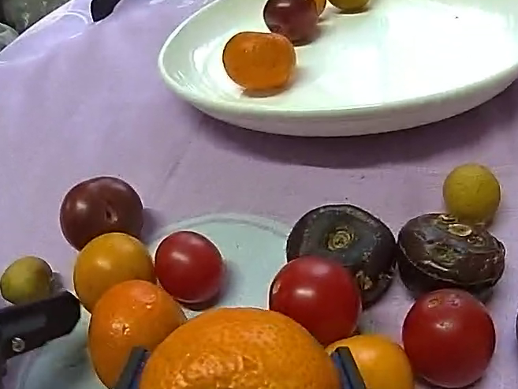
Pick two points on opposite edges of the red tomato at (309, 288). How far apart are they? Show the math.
Real size ≈ 3.0 cm
Endpoints: (280, 269), (357, 321)
Apparent size = √((357 − 280)² + (321 − 269)²) = 93 px
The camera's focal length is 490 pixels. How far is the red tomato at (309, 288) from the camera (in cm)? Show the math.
Distance from the camera = focal length × real size ÷ apparent size = 490 × 3.0 ÷ 93 = 15.8 cm
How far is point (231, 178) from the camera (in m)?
0.255
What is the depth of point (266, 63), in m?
0.272
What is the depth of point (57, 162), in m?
0.320
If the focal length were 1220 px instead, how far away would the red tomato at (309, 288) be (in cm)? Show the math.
Distance from the camera = focal length × real size ÷ apparent size = 1220 × 3.0 ÷ 93 = 39.4 cm
